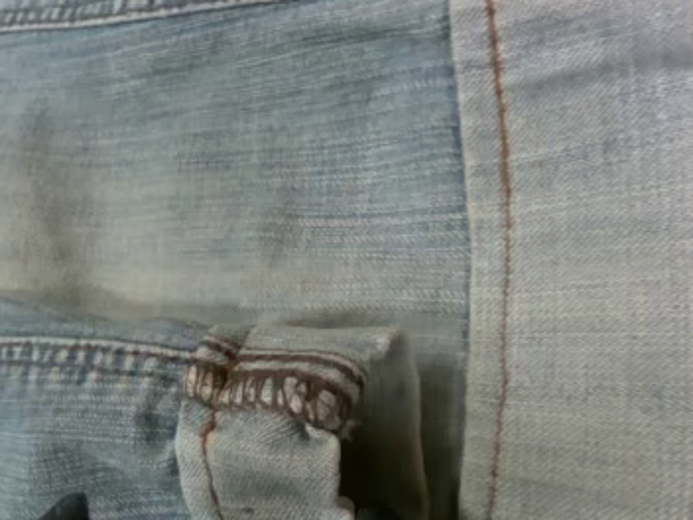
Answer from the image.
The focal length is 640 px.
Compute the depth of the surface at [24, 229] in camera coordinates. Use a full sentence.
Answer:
From where the picture was taken, the surface at [24, 229] is about 14.6 centimeters away.
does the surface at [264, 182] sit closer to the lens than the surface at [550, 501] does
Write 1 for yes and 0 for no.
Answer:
0
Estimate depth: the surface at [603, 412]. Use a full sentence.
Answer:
From the lens, the surface at [603, 412] is about 10.2 centimeters away.
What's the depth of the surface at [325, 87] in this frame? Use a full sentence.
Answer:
The estimated depth of the surface at [325, 87] from the camera is 12.9 centimeters.
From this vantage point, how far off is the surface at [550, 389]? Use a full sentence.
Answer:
The surface at [550, 389] has a depth from the camera of 10.5 centimeters.
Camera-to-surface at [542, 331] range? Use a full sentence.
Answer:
Relative to the camera, the surface at [542, 331] sits at a depth of 10.7 centimeters.
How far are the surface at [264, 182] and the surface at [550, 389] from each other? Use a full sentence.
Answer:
A string stretched from the surface at [264, 182] to the surface at [550, 389] would measure 6.6 centimeters.
